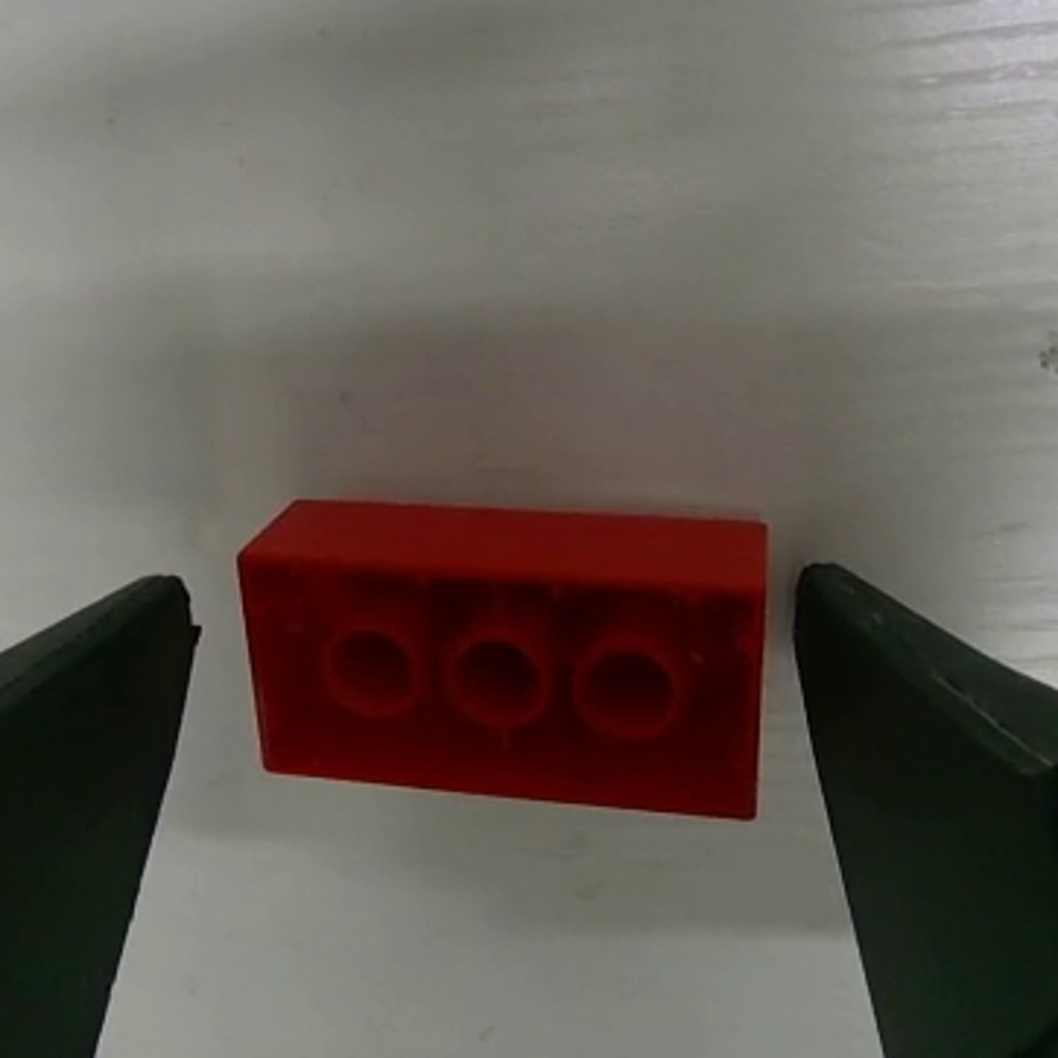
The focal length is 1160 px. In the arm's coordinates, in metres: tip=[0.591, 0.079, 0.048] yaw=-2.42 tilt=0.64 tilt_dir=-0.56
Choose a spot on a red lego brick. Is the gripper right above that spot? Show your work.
Red lego brick: pixel (521, 656)
Going straight down, the gripper lands at: (491, 595)
Gap right in the picture ≈ 0.006 m
Gap up in the picture ≈ -0.004 m
Picture right, in the arm's axes = (cos(yaw), sin(yaw)) = (cos(-2.42), sin(-2.42)) = (-0.751, -0.661)
Picture up, in the arm's axes = (-sin(yaw), cos(yaw)) = (0.661, -0.751)
Move = gap right * picture right + gap up * picture up = 0.006 * (-0.751, -0.661) + (-0.004) * (0.661, -0.751) = (-0.007, -0.001) m
Goal = tip + move = (0.591, 0.079) + (-0.007, -0.001) = (0.584, 0.078) m
Length of the move = sqrt((-0.007)^2 + (-0.001)^2) = 0.007 m
Lined up (within 0.02 m)? 0.007 < 0.02, so yes
